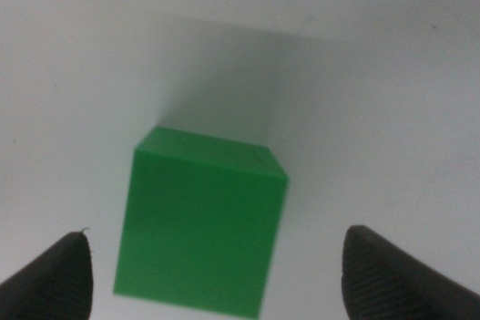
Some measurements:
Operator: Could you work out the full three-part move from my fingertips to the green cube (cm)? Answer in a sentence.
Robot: The fingertips need to go 0.5 centimetres to the left, 0.1 centimetres up and 1.3 centimetres forward.
